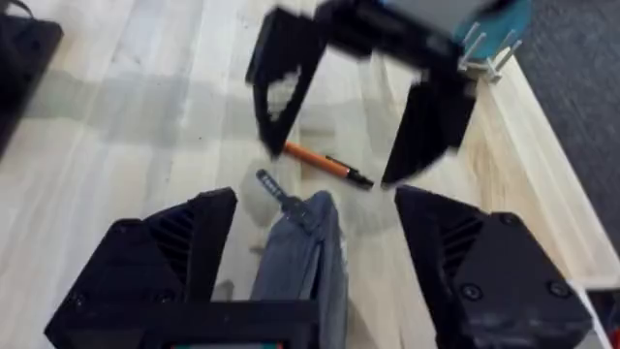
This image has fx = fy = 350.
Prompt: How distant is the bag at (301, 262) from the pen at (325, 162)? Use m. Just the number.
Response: 0.169

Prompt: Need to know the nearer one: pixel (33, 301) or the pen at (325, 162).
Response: pixel (33, 301)

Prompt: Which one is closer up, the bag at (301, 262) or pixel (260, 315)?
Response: pixel (260, 315)

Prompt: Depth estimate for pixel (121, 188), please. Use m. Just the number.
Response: 0.344

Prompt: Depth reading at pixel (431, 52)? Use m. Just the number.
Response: 0.241

